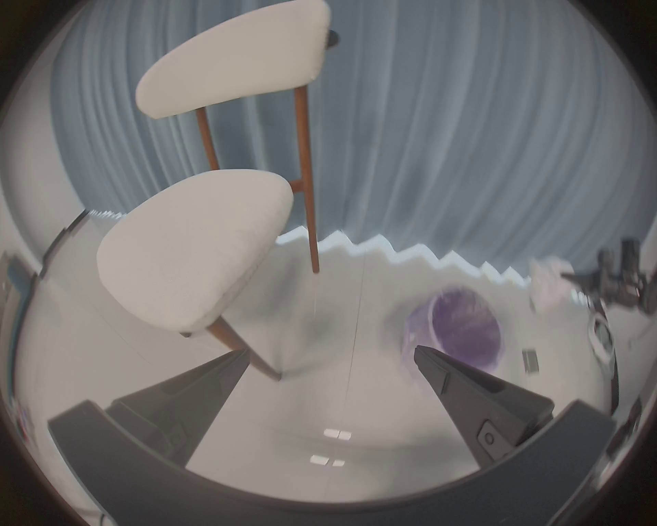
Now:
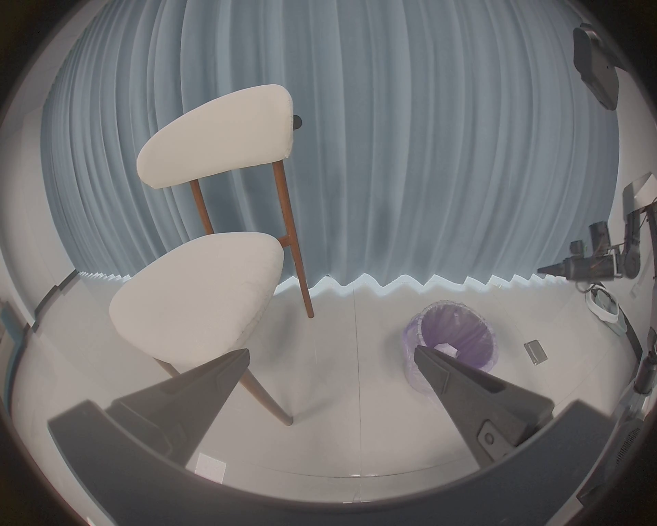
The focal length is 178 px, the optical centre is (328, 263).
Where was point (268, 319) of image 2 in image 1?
[271, 268]
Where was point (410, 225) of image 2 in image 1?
[441, 194]
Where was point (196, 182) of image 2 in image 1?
[203, 110]
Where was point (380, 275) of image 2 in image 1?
[397, 241]
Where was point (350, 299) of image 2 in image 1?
[360, 261]
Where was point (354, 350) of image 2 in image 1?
[354, 315]
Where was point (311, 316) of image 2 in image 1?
[316, 272]
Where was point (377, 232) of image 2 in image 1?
[404, 194]
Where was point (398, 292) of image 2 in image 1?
[412, 262]
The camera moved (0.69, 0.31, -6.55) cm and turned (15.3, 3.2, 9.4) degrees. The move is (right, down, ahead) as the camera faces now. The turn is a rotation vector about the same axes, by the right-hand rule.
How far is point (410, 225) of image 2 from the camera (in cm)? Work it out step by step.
Same point in image 1: (441, 194)
Lens distortion: too large to triangulate
Estimated depth ≈ 73.0 cm
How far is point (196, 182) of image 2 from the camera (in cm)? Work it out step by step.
Same point in image 1: (203, 110)
Lens distortion: too large to triangulate
Estimated depth ≈ 44.7 cm
